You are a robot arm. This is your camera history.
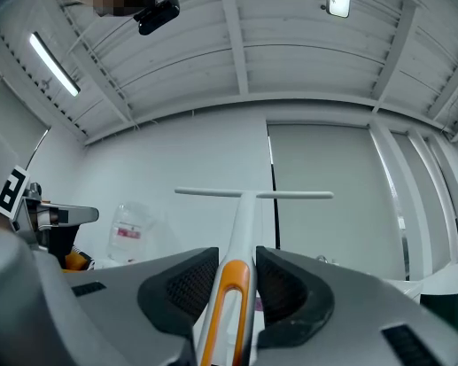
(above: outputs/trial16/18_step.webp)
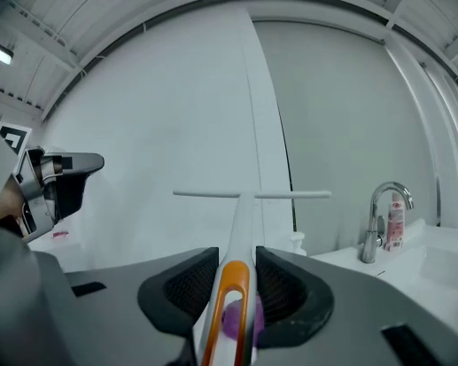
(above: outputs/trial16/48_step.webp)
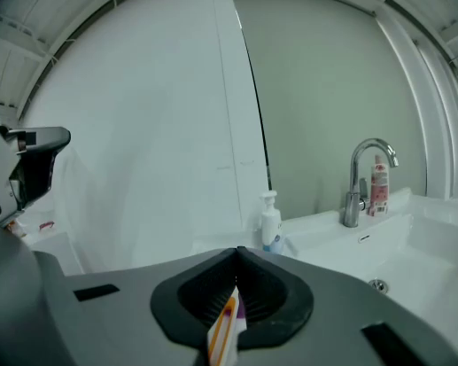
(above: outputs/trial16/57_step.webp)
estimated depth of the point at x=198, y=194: 0.4 meters
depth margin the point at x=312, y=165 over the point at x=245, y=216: 0.1 meters
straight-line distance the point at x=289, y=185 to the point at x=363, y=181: 0.3 meters
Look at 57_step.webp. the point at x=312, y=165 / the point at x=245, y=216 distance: 0.4 meters
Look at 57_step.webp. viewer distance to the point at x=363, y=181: 0.3 meters
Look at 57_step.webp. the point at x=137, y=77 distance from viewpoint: 0.4 meters
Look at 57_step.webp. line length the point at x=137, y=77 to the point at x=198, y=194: 0.5 meters
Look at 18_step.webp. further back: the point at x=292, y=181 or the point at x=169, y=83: The point at x=169, y=83
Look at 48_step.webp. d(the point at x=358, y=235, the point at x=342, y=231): 0.1 meters
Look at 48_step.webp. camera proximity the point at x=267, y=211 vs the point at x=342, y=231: The point at x=267, y=211
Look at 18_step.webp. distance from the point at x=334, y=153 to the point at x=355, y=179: 0.4 meters
